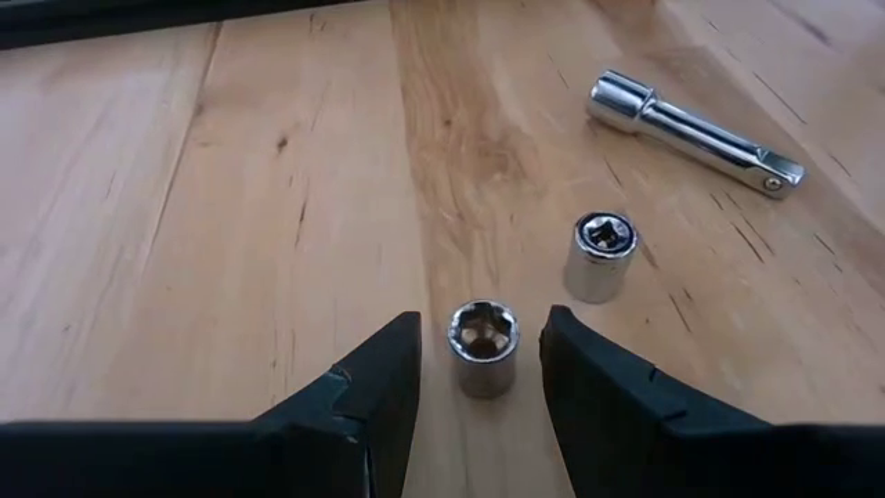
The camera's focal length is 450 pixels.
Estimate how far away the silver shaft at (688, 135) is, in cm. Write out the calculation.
Real size: about 6.9 cm
Opposite edges: (593, 87), (793, 188)
Size in the image = sqrt((793 - 593)^2 + (188 - 87)^2) = 224 px
Distance = focal length * real size / size in the image = 450 * 6.9 / 224 = 13.9 cm
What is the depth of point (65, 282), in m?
0.134
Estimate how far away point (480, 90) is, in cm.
17.7
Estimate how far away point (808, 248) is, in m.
0.122
